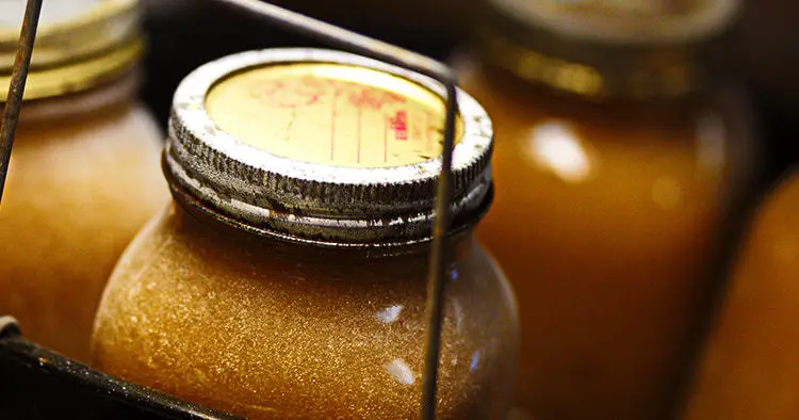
<question>How long is the metal screw band lid at (x=305, y=171) physically (metres)?</question>
<answer>0.070 meters.</answer>
